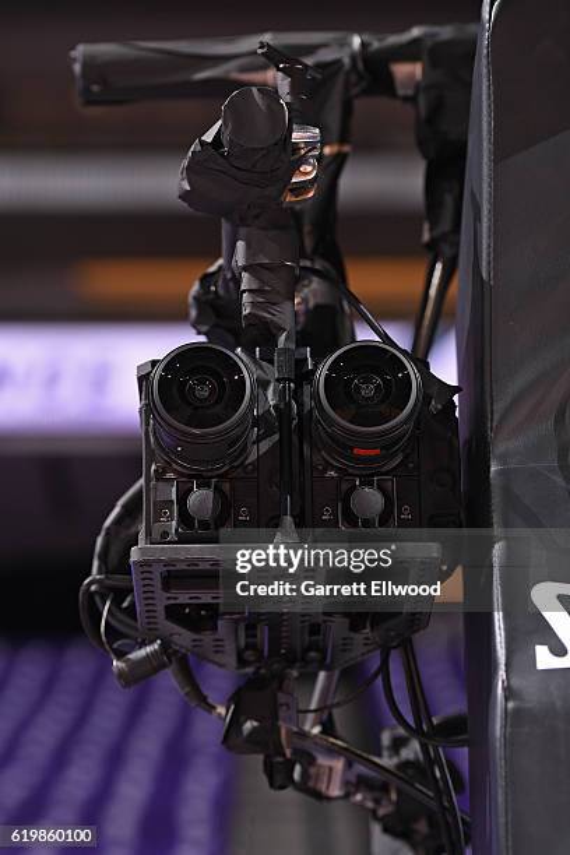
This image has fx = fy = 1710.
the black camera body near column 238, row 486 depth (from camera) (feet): 4.1
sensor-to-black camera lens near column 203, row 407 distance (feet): 4.0
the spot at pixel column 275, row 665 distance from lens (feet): 4.5
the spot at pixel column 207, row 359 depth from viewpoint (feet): 4.0
